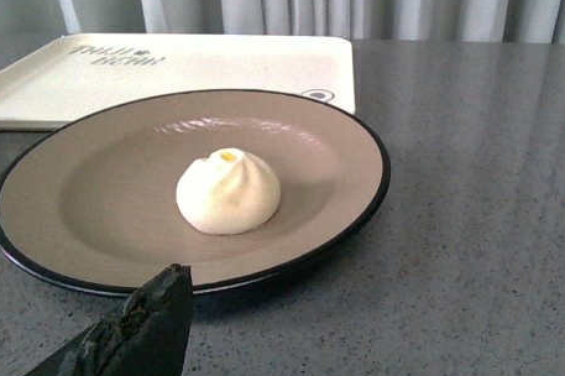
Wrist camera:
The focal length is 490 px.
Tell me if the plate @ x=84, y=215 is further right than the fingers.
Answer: Nope.
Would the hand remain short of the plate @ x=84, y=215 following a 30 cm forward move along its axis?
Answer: Nope.
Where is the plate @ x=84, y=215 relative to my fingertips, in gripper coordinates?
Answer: 15.7 cm left / 9.5 cm down / 15.5 cm forward.
